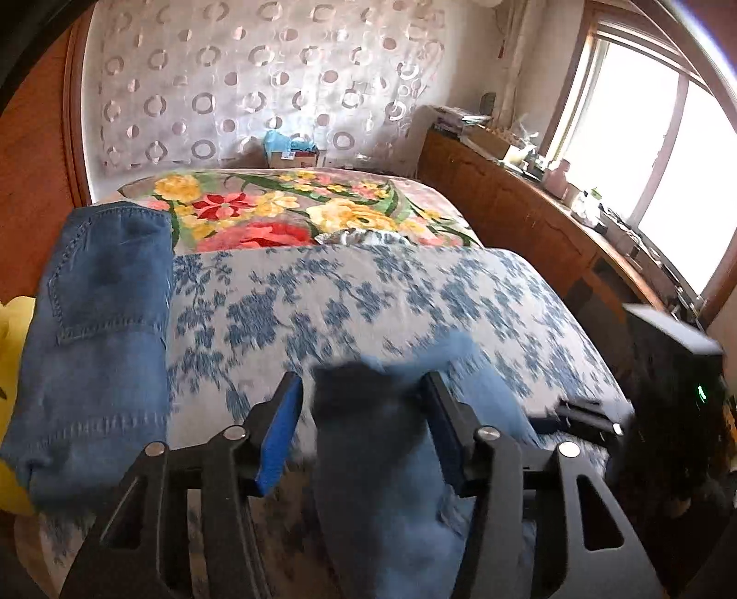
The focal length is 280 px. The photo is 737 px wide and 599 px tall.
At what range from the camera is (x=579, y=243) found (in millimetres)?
1037

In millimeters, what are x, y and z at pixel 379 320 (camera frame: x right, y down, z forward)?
(15, 8, 262)

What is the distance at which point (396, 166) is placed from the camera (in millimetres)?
1905

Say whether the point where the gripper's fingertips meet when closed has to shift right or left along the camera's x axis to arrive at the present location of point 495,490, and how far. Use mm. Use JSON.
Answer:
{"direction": "right", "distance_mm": 32}

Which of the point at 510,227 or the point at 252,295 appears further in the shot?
the point at 510,227

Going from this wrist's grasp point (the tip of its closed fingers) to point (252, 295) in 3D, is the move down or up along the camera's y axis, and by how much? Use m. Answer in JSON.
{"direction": "up", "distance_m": 0.049}

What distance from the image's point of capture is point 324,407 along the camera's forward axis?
0.402 ft

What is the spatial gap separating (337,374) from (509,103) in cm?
225.1

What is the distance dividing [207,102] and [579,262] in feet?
7.146

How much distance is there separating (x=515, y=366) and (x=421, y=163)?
206.0cm

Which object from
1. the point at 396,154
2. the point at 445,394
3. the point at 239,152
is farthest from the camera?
the point at 396,154

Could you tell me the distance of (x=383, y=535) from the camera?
0.086 metres

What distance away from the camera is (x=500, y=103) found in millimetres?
1436

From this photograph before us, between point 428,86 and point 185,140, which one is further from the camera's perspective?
point 428,86

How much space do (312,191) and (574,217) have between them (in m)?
1.275

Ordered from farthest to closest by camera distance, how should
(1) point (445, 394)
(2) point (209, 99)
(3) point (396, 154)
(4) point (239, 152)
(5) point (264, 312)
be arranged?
(3) point (396, 154), (4) point (239, 152), (2) point (209, 99), (5) point (264, 312), (1) point (445, 394)

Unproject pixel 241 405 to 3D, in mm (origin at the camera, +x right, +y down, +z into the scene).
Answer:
(-85, 66, 178)

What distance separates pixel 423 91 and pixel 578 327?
1954 millimetres

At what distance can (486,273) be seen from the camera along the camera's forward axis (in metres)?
0.369

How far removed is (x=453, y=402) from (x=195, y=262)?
10.92 inches

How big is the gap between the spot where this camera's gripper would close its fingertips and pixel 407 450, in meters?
0.038

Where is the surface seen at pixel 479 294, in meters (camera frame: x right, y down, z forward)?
(0.143, -0.020, 0.329)

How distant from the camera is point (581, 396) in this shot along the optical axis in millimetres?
243

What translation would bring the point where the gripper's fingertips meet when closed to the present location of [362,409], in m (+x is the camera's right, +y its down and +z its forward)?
(0.000, 0.008, -0.012)

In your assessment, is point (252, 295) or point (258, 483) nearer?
point (258, 483)

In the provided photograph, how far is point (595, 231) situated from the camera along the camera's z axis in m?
1.097

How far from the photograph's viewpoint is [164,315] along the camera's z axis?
183 mm
